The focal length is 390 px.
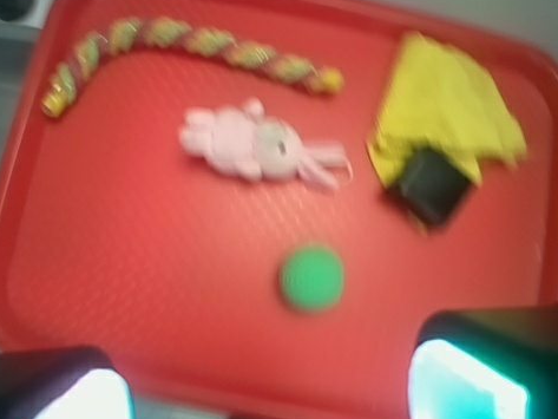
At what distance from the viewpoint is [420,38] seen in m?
0.279

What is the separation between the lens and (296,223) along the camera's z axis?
26.8 cm

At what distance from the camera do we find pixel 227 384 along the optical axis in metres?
0.249

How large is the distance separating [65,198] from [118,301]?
0.260ft

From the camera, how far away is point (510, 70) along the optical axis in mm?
296

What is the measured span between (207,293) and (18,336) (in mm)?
129

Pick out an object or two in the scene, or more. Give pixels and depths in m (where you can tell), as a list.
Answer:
- plush (254, 144): 0.248 m
- tray (129, 274): 0.256 m
- rope (189, 46)

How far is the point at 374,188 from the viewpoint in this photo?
27.6 centimetres

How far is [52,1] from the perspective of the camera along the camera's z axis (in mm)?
273

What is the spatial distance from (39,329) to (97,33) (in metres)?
0.211

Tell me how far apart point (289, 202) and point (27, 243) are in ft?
0.591

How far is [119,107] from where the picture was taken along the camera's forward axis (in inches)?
10.74

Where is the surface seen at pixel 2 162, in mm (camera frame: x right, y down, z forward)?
(-185, -32, 251)

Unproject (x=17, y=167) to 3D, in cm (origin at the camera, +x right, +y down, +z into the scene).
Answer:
(-17.6, -2.9, 25.3)

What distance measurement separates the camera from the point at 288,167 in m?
0.251
